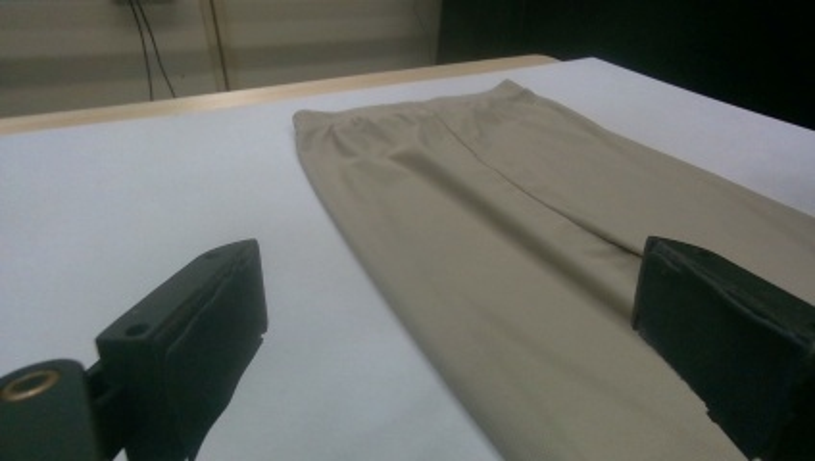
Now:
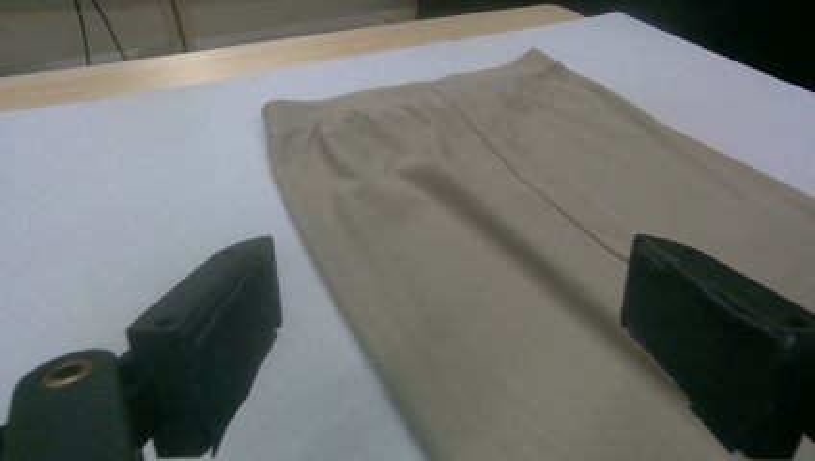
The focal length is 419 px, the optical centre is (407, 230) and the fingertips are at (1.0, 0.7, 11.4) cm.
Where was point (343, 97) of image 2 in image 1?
[352, 109]
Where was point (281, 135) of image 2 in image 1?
[305, 132]
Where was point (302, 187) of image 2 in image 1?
[318, 162]
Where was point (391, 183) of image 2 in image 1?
[384, 161]
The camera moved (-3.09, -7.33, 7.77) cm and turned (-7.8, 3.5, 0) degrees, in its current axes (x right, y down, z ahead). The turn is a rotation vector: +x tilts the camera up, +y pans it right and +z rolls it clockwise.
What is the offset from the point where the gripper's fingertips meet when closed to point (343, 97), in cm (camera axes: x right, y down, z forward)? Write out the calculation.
In image 1: (352, 109)
Lens distortion: small
Corrected for the turn = (352, 109) rotated by (7.8, -3.5, 0) degrees = (322, 43)
Shift in y = 43 − 97 = -54 px
Pixels from centre = 43 − 230 = -187 px
Depth = (focal length × move down − pixels from centre × move ahead) / shift = (419 × (-7.33) − (-187) × 7.77) / (-54) = (-3071.27 − (-1452.99)) / (-54) = -1618.28 / (-54) = 30.0 cm
Right of the camera = (x − centre x) × depth / focal length = (343 − 407) × 30.0 / 419 = -4.6 cm
Down from the camera = (y − centre y) × depth / focal length = (97 − 230) × 30.0 / 419 = -9.5 cm
Offset = (right, down, depth) − fingertips = (-4.6, -9.5, 30.0) − (1.0, 0.7, 11.4) = (-5.6, -10.2, 18.6) cm
Between the fingers? no
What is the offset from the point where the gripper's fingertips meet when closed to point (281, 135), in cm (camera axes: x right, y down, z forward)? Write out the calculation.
In image 1: (305, 132)
Lens distortion: small
Corrected for the turn = (305, 132) rotated by (7.8, -3.5, 0) degrees = (272, 67)
Shift in y = 67 − 135 = -68 px
Pixels from centre = 67 − 230 = -163 px
Depth = (focal length × move down − pixels from centre × move ahead) / shift = (419 × (-7.33) − (-163) × 7.77) / (-68) = (-3071.27 − (-1266.51)) / (-68) = -1804.76 / (-68) = 26.5 cm
Right of the camera = (x − centre x) × depth / focal length = (281 − 407) × 26.5 / 419 = -8.0 cm
Down from the camera = (y − centre y) × depth / focal length = (135 − 230) × 26.5 / 419 = -6.0 cm
Offset = (right, down, depth) − fingertips = (-8.0, -6.0, 26.5) − (1.0, 0.7, 11.4) = (-9.0, -6.7, 15.1) cm
Between the fingers? no
